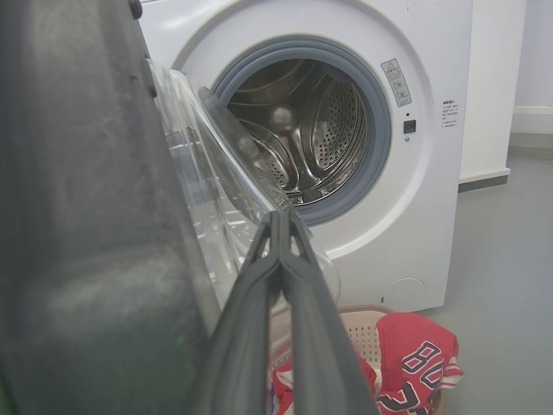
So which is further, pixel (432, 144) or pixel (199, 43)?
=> Pixel (432, 144).
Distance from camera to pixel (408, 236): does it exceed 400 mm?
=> Yes.
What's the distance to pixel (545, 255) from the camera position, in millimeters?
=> 770 mm.
